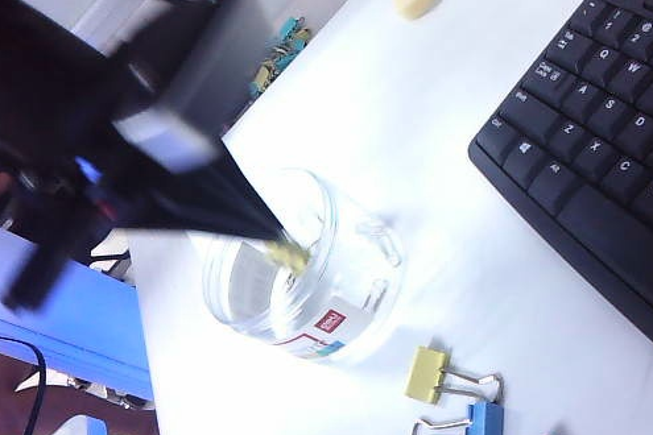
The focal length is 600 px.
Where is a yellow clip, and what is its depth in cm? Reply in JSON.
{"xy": [430, 363], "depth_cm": 30.4}
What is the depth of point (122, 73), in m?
0.201
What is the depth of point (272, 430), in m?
0.434
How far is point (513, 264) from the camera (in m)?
0.307
